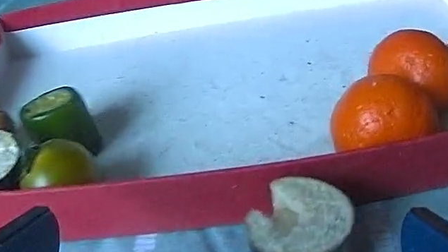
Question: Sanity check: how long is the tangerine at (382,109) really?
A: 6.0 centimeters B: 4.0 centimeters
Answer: B

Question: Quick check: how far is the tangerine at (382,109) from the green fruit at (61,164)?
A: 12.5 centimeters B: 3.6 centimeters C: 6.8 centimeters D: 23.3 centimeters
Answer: A

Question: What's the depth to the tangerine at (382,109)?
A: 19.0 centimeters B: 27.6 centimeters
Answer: A

